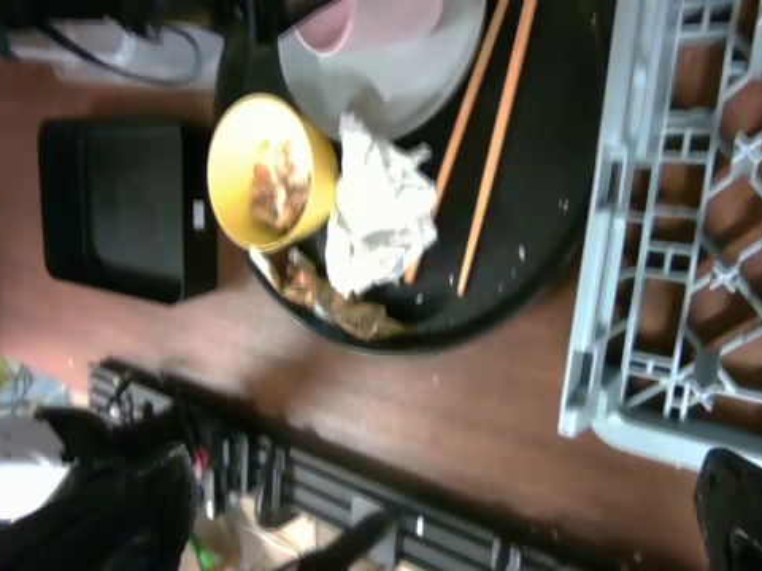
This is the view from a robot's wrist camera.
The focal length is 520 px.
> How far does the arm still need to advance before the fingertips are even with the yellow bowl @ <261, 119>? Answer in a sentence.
I'd say 37.8 cm.
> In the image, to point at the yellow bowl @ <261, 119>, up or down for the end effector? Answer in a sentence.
Shift up.
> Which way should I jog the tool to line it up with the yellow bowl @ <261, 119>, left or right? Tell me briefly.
Going by the photo, left.
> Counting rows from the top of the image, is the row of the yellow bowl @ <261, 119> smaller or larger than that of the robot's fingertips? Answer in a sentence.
The row number is smaller for the yellow bowl @ <261, 119>.
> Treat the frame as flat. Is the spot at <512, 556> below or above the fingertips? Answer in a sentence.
In the frame, the spot at <512, 556> is below the fingertips.
